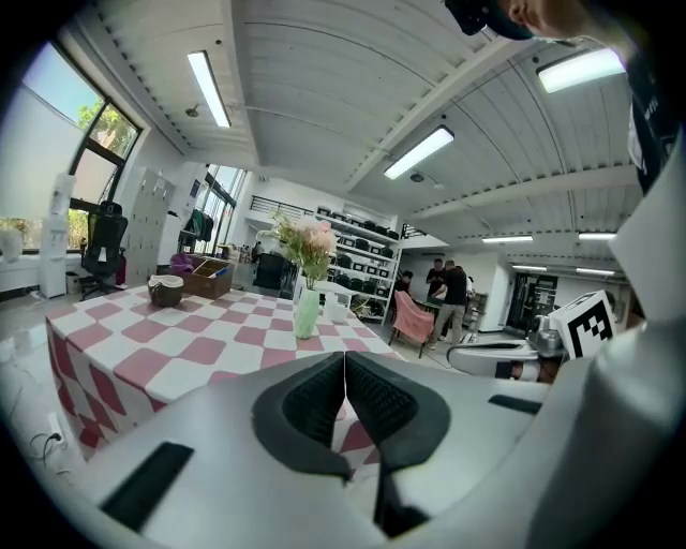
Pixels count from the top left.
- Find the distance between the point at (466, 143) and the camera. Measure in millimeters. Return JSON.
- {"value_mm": 1370}
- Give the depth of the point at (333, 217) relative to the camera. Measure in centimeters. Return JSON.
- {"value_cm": 294.8}
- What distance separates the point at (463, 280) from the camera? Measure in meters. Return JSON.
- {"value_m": 2.339}
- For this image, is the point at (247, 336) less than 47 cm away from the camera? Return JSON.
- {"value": true}
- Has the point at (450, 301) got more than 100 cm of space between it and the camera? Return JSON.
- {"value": true}
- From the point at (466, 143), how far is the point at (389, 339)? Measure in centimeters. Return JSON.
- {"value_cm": 307.6}
